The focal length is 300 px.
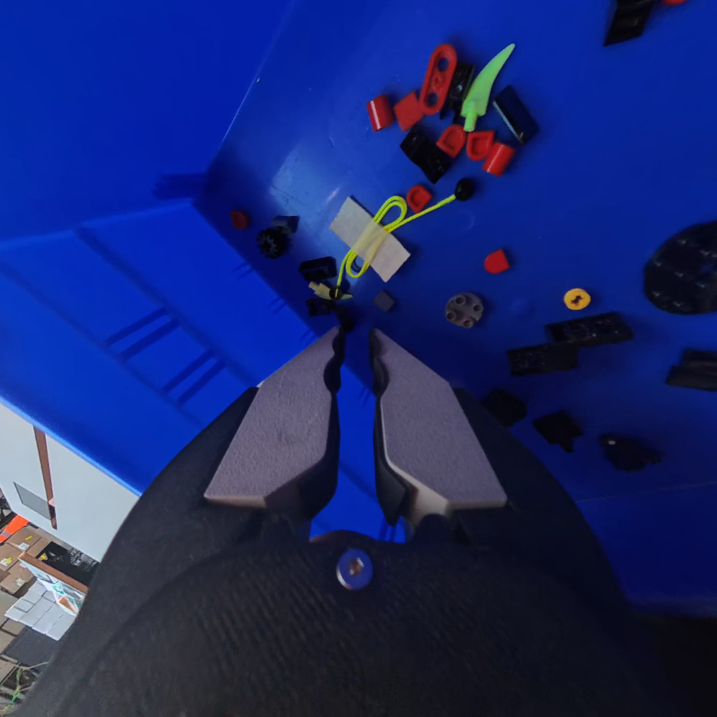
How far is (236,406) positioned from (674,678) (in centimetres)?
36.7

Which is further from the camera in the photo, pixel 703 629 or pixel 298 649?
pixel 703 629

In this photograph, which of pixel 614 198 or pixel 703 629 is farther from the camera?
pixel 703 629

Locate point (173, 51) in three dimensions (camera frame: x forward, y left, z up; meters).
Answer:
(0.083, 0.051, 0.085)

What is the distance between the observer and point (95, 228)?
0.369ft

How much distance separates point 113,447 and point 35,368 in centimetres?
3.1

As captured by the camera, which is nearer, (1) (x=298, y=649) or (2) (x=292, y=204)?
(1) (x=298, y=649)

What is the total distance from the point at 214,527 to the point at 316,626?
1.09 inches

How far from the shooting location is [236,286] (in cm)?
14.6

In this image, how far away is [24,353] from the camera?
3.45 inches

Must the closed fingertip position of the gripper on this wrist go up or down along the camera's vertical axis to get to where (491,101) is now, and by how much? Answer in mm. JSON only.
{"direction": "up", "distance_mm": 66}

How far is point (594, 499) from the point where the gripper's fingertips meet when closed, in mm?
172

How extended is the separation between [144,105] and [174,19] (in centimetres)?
2.4

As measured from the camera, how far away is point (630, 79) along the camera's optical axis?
0.274ft

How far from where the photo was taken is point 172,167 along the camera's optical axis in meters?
0.118

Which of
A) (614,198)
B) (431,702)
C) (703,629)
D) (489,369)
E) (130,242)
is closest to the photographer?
(431,702)

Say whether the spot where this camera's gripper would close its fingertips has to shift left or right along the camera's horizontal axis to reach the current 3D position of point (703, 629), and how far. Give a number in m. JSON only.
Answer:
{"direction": "right", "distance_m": 0.242}

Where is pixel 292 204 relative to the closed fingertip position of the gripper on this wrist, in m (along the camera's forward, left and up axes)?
(-0.020, 0.029, 0.052)

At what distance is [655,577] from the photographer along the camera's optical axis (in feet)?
0.462

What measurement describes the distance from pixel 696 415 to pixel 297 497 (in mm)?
173

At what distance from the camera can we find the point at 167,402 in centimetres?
10.8

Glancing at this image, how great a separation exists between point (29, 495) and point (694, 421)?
127.7 centimetres

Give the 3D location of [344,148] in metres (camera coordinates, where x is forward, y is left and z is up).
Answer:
(0.114, 0.005, 0.080)

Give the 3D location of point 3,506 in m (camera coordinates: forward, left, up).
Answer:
(4.155, 4.903, -2.050)

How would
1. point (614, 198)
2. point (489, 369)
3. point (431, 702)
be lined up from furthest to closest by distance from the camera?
1. point (489, 369)
2. point (614, 198)
3. point (431, 702)

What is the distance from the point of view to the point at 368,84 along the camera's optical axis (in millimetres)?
101

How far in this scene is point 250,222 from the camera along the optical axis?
0.469ft
